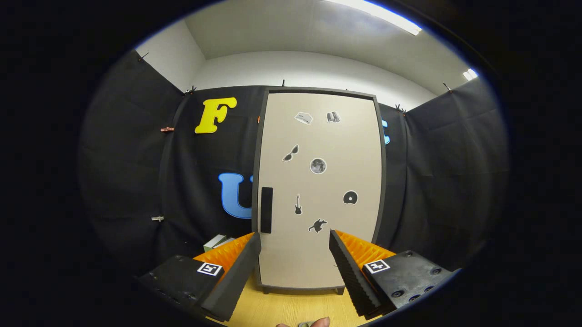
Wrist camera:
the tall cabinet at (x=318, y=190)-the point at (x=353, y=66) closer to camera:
the tall cabinet at (x=318, y=190)
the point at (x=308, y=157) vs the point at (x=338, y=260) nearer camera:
the point at (x=338, y=260)
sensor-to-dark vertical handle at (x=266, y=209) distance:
394 millimetres
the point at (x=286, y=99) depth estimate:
419 millimetres
